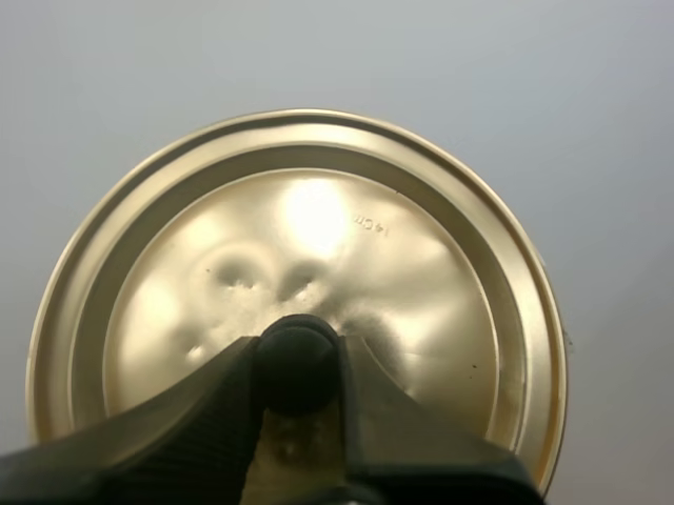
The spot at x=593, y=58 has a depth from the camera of 15.4 inches.
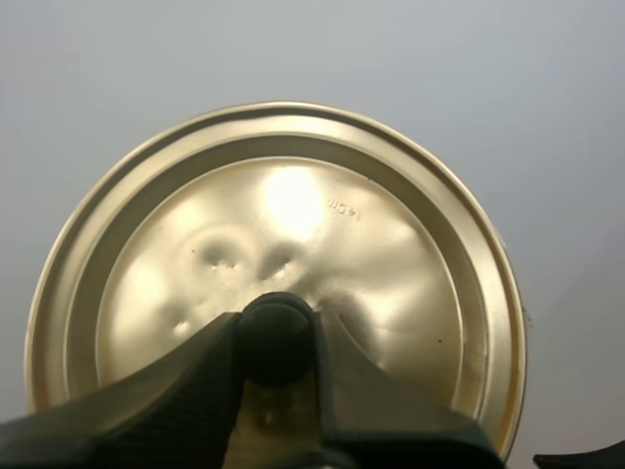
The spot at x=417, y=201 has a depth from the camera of 5.6 inches.
